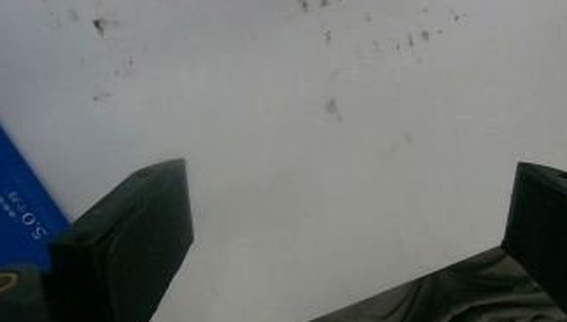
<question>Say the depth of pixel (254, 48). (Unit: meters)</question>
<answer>0.231</answer>
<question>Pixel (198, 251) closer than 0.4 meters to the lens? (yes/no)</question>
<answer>Yes</answer>
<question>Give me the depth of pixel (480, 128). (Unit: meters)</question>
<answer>0.262</answer>
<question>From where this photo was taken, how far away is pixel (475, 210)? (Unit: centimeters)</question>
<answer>28.7</answer>
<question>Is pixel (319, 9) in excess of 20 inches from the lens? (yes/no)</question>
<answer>No</answer>
